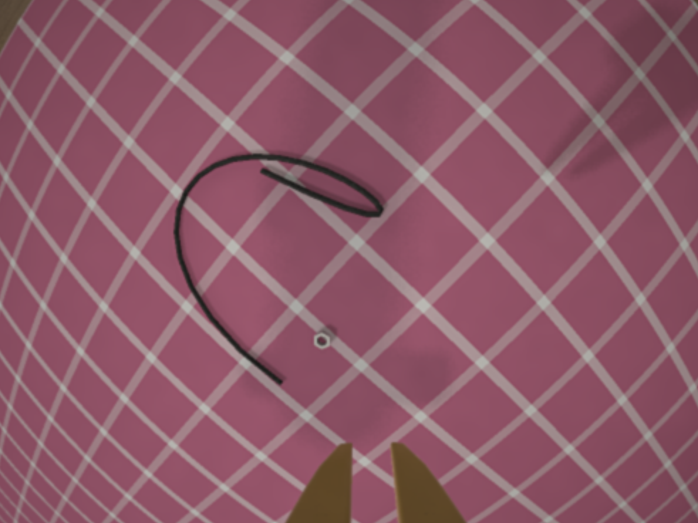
From where the picture was taken, point x=521, y=368 is about 23.3 cm away.
The range from the camera to point x=538, y=475 is 24.5 cm.
The nut at x=321, y=344 is at a depth of 24.1 cm.
distance from point x=538, y=475 to the nut at x=321, y=344 is roughly 19.7 cm
Measured from the camera, point x=576, y=196 is 21.3 cm away.
The range from the camera to point x=572, y=233 is 21.7 cm.
